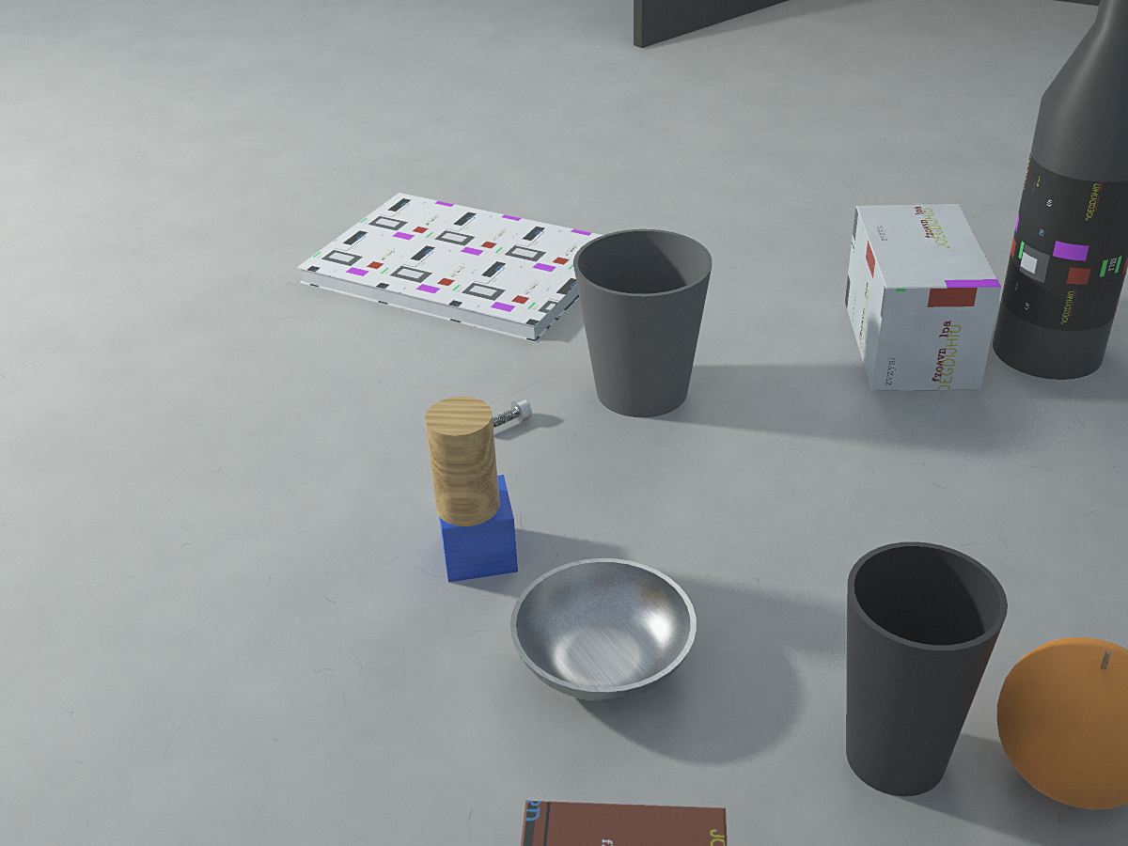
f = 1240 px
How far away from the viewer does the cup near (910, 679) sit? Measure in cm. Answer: About 53.4 cm.
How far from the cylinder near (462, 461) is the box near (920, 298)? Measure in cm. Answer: 34.1 cm
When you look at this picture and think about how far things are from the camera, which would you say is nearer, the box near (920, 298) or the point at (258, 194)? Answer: Should be the box near (920, 298).
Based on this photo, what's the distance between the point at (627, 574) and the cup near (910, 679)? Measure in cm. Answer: Best guess: 19.4 cm.
